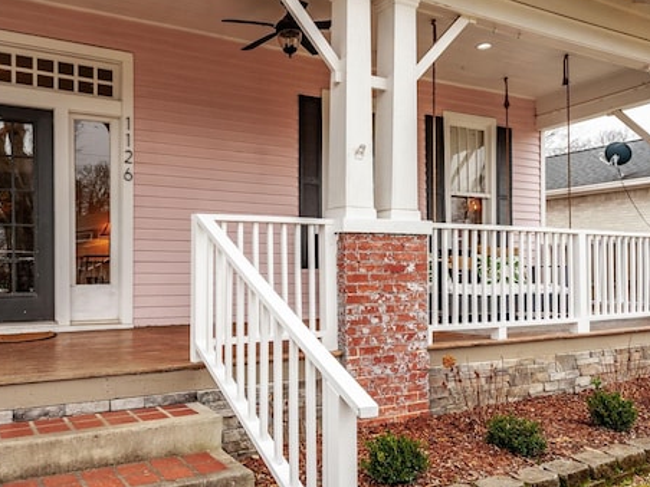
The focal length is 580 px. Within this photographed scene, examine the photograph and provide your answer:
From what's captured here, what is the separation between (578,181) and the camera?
13.8 metres

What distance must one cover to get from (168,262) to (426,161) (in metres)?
3.45

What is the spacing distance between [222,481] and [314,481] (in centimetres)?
52

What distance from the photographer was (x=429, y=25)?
223 inches

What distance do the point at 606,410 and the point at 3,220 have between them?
15.9 feet

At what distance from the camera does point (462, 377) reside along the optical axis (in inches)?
182

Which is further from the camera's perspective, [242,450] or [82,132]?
[82,132]

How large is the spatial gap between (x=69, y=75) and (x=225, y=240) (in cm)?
281

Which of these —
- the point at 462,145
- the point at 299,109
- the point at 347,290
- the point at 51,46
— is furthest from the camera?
the point at 462,145

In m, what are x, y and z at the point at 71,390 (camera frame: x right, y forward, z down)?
(-1.33, 2.93, 0.77)

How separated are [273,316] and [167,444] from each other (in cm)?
87

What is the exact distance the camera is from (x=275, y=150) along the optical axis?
6044 millimetres

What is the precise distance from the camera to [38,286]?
4.75 m

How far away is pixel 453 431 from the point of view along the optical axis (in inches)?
160

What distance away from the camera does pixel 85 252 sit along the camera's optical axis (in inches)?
197

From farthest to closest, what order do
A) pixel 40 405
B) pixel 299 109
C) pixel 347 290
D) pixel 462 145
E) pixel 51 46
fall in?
pixel 462 145
pixel 299 109
pixel 51 46
pixel 347 290
pixel 40 405

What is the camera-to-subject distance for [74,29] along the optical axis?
4.91 metres

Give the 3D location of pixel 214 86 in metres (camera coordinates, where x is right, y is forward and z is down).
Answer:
(-1.07, 5.65, -1.52)

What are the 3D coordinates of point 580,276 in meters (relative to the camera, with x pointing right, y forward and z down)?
(2.28, 5.43, 0.30)

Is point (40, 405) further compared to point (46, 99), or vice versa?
point (46, 99)

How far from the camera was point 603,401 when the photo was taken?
4334 mm

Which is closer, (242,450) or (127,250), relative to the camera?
(242,450)

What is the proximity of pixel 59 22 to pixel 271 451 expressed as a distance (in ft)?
13.6
